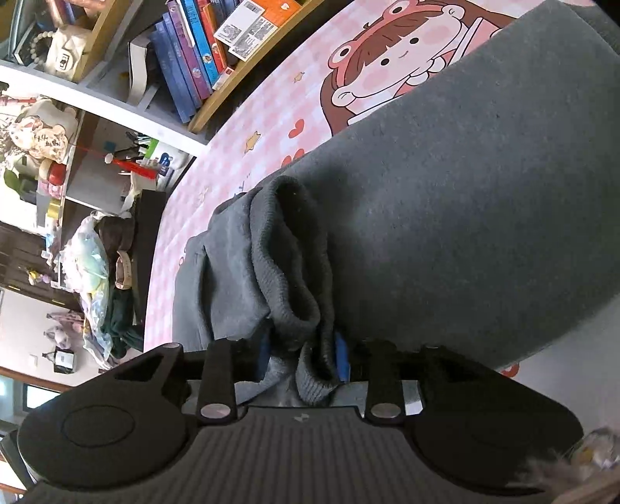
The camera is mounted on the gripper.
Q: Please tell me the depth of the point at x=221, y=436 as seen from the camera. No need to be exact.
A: The depth is 5 cm.
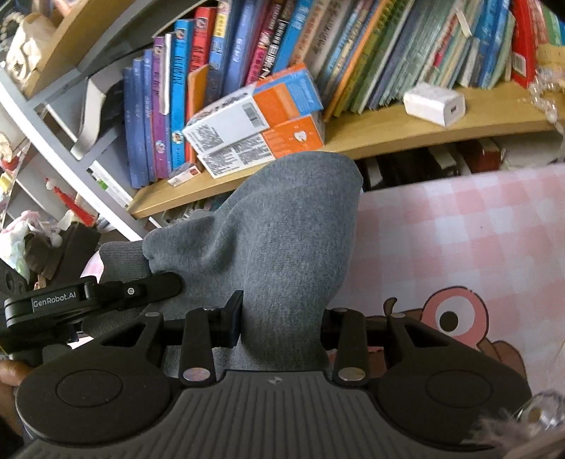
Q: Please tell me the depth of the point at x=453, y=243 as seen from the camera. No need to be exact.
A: The depth is 17 cm.
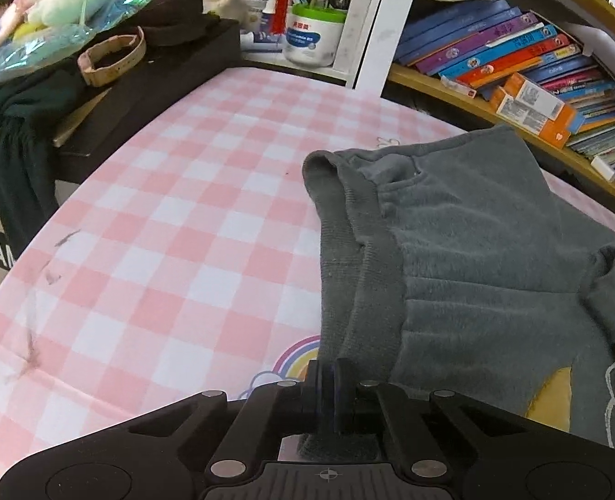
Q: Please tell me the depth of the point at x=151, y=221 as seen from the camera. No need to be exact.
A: The depth is 22 cm.
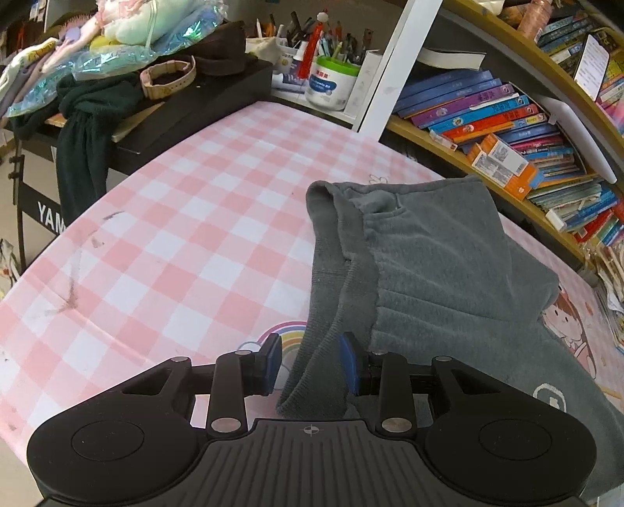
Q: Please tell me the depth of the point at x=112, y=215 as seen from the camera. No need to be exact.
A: The depth is 21 cm.
